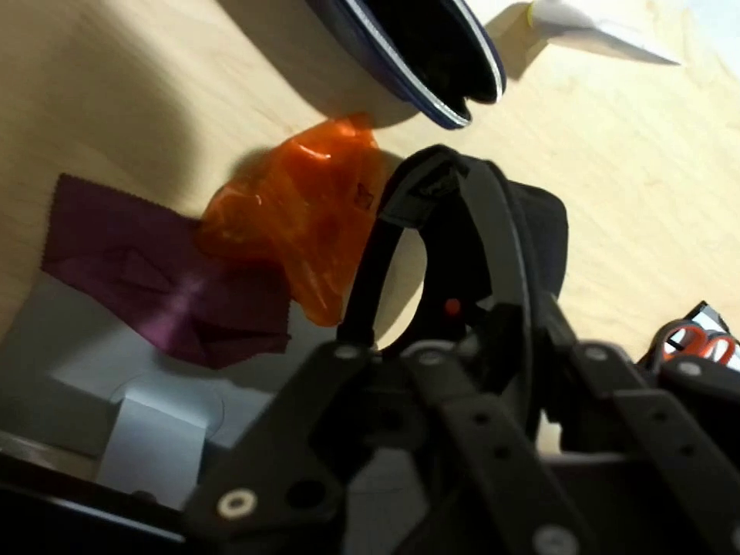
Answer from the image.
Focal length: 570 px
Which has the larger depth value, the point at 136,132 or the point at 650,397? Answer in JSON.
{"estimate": "point at 136,132"}
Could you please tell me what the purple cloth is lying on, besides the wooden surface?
The purple cloth is lying partly on a flat grey item.
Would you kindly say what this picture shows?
It shows a black gripper above a light wooden tabletop scattered with small everyday items, including a cloth, crumpled plastic, an open case and scissors.
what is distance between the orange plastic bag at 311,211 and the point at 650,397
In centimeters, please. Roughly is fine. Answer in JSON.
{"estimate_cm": 31}
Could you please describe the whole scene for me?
A black gripper reaches in from the bottom of the view over a light wooden surface, with a black strap-like item at its fingers. Around it are a crumpled orange plastic item, a dark purple cloth, a grey flat item and an open dark blue case with a zip. A pair of scissors with red and black handles is partly visible at the right, and a white tapered object lies near the top.
